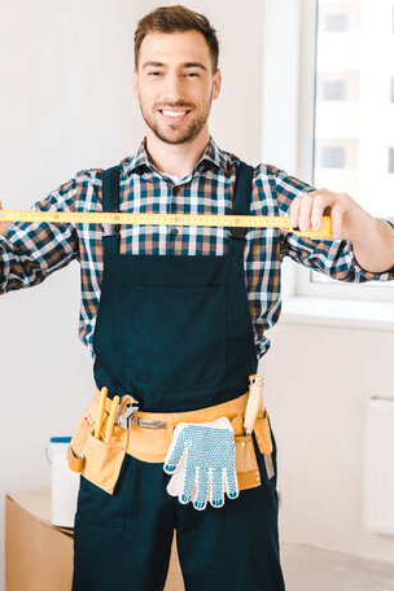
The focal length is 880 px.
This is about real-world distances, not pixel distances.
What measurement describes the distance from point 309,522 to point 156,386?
194cm

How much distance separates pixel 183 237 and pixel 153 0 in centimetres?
162

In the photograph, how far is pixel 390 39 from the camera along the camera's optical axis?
352cm

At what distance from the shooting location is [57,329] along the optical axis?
2801mm

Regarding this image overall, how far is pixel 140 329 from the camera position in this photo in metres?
1.80

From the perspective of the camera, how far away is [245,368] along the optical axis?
1858mm

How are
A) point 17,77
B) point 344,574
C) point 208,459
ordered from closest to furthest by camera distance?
1. point 208,459
2. point 17,77
3. point 344,574

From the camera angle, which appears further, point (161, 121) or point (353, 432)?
point (353, 432)

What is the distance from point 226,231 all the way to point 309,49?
1.99m

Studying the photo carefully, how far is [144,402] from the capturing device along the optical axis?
181 cm

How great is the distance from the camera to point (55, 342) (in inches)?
110

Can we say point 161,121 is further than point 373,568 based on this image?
No

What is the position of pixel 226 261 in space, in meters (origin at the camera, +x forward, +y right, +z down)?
(1.80, 0.06, -0.07)

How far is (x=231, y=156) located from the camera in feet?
6.44

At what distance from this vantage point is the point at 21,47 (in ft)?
8.36

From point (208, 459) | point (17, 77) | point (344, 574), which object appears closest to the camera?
point (208, 459)

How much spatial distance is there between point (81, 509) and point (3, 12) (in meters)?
1.43

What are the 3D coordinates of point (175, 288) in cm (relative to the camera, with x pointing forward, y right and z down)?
(179, -4, -1)

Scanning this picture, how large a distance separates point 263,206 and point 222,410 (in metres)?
0.44

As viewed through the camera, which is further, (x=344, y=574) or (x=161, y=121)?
(x=344, y=574)

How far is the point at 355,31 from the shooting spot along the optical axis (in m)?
3.56

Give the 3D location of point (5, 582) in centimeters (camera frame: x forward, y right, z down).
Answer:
(251, -54, 82)

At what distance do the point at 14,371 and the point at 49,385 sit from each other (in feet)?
0.54
